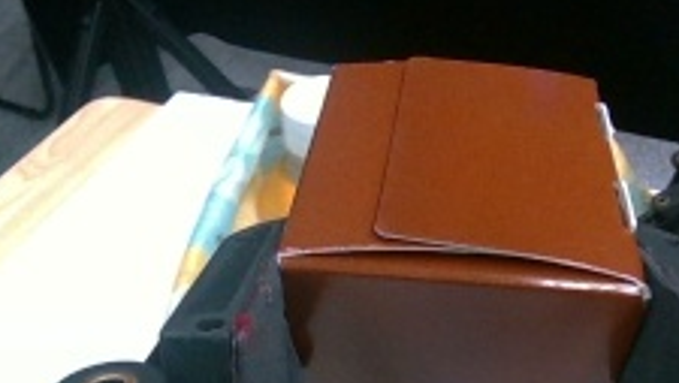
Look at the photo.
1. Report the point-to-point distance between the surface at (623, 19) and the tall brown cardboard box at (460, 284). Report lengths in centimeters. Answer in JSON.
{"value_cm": 117.4}
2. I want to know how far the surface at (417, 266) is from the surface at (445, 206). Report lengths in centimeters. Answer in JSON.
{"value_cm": 1.1}
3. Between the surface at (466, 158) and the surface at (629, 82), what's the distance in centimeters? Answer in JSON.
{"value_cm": 120.6}
